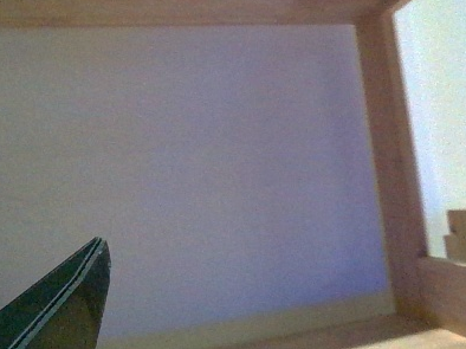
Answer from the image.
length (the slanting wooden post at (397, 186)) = 38.8 cm
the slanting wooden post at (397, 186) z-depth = 60.5 cm
